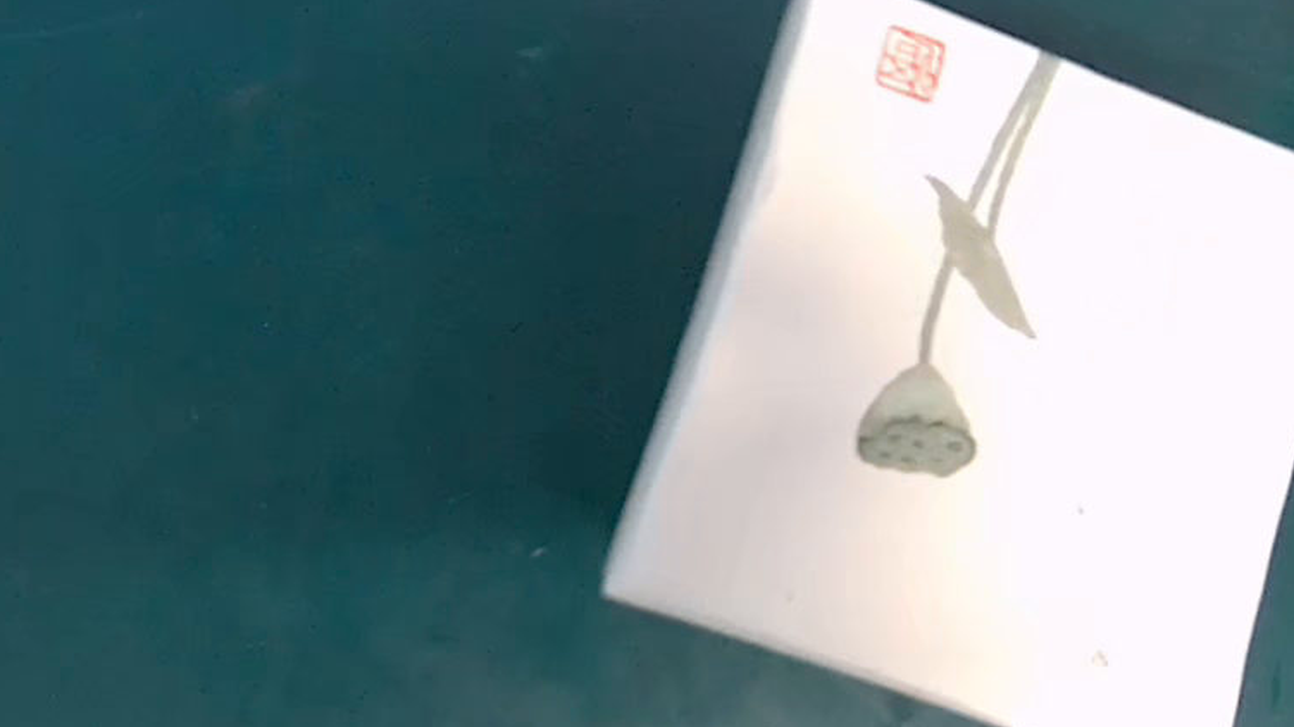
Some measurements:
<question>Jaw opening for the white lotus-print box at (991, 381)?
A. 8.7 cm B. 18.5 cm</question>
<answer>A</answer>
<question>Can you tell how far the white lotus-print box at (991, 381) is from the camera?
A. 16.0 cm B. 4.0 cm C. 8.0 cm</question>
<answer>A</answer>
